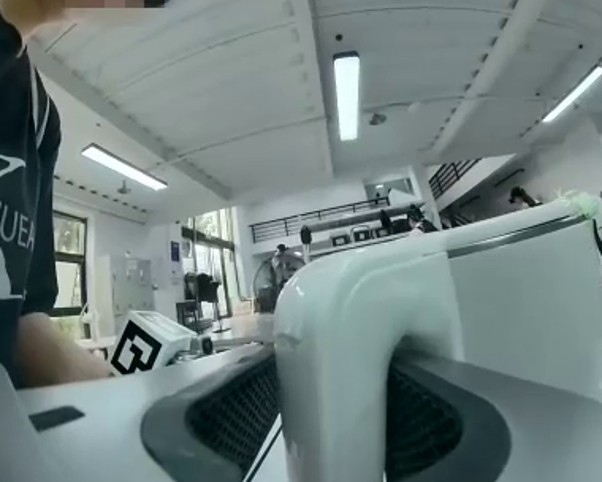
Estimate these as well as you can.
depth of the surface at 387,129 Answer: 3132 millimeters.
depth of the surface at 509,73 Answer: 1902 millimeters.
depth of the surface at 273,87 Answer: 2183 millimeters.
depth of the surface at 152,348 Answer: 204 millimeters.
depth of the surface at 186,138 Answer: 2749 millimeters.
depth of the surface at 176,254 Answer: 5077 millimeters.
